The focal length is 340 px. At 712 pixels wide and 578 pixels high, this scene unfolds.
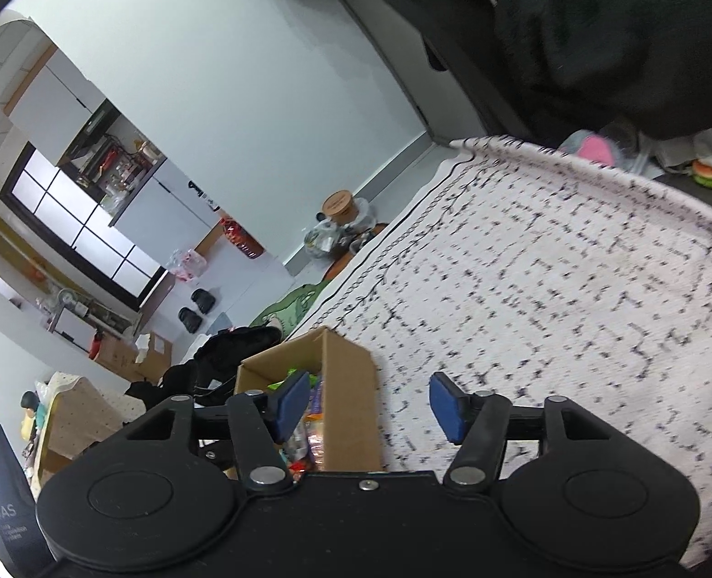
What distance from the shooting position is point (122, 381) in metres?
1.49

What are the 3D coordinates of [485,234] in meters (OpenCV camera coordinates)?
(0.162, -0.069, 0.405)

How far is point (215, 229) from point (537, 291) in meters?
2.42

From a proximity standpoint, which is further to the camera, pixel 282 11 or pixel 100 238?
pixel 100 238

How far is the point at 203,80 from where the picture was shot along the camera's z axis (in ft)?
3.20

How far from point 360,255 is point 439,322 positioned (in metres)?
0.20

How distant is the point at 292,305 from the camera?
137.6 centimetres

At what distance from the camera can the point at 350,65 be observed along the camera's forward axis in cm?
116.5

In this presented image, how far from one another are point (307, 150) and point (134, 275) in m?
2.33

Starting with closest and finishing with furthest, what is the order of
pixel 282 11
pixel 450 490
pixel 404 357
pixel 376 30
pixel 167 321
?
pixel 450 490 < pixel 404 357 < pixel 282 11 < pixel 376 30 < pixel 167 321

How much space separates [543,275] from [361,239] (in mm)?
878

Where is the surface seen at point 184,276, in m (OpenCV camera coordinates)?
(-1.235, -0.095, 2.245)

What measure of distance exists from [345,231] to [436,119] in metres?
0.64

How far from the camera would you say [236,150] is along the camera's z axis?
117.2cm

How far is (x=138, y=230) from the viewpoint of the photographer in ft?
6.89

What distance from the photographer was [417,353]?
14.98 inches

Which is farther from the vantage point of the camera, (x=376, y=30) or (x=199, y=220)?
(x=199, y=220)

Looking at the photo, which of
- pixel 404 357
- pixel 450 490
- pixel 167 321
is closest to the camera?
pixel 450 490

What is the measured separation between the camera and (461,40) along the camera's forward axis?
0.33 m

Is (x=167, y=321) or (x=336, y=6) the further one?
(x=167, y=321)

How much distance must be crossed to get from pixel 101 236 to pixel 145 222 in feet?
2.44

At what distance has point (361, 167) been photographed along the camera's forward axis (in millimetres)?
1419

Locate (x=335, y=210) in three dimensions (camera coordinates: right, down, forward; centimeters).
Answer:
(-8.1, -30.4, 130.3)
